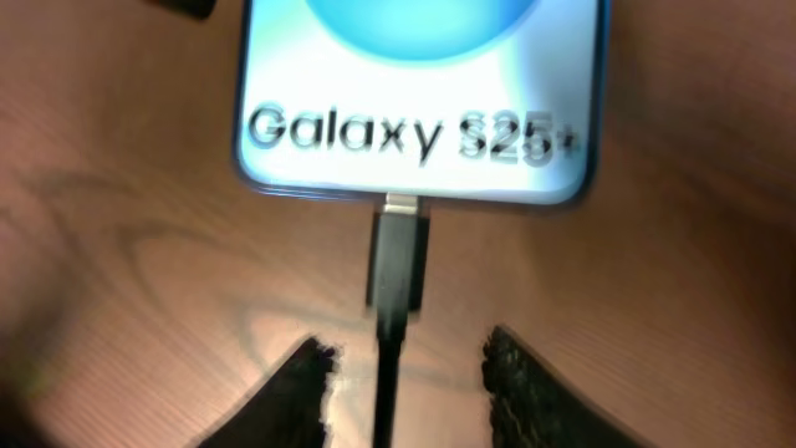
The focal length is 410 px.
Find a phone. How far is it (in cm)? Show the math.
Position in the image: (427, 98)
Endpoints: (238, 91), (601, 104)
Span in the image = √((601 − 238)² + (104 − 91)²) = 363 px
Real span ≈ 7.2 cm
Depth = focal length × real span / span in the image = 410 × 7.2 / 363 = 8.1 cm
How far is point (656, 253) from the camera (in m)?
0.265
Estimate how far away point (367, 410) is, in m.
0.272
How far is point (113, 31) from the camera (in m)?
0.352
